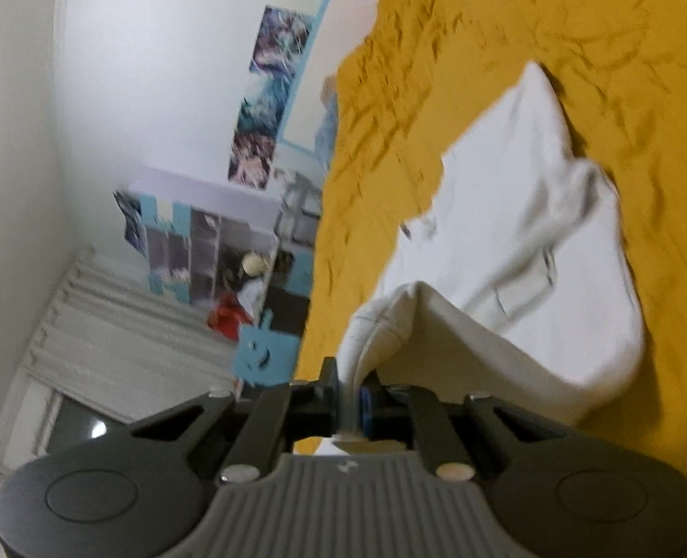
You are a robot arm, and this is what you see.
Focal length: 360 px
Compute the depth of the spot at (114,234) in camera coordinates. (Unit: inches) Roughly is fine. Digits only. 112
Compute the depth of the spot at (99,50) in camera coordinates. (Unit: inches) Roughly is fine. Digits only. 64
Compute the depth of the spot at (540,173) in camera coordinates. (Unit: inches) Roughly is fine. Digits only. 10
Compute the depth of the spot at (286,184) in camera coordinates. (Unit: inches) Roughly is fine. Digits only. 94
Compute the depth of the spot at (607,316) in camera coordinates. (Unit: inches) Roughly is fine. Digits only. 6
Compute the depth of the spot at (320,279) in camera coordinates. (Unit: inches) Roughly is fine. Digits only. 52
